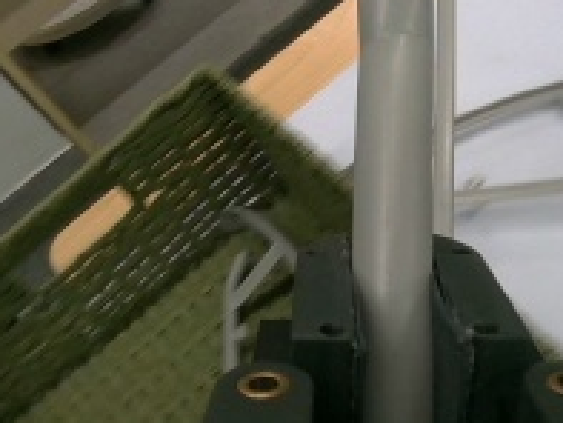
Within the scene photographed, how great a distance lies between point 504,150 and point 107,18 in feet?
5.854

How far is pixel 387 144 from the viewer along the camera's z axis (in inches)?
4.08

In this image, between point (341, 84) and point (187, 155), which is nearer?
point (187, 155)

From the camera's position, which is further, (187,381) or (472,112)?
(472,112)

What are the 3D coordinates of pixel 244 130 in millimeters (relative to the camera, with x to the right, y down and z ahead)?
(-23, -51, 403)

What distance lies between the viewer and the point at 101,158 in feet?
1.174

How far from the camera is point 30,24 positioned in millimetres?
1373

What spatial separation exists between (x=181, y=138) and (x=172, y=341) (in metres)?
0.129

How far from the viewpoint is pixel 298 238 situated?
406mm

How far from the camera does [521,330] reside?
0.252ft

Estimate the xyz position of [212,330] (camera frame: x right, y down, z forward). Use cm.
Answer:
(-4.3, 7.6, 39.3)

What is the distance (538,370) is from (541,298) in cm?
28.6

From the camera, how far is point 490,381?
76 mm

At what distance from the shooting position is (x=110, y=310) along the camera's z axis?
1.340 ft

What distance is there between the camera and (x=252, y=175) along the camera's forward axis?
1.392ft

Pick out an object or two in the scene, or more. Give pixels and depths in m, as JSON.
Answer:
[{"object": "basket", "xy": [144, 238], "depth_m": 0.400}]

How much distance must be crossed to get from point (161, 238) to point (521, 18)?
0.311 meters

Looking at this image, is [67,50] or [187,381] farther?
[67,50]
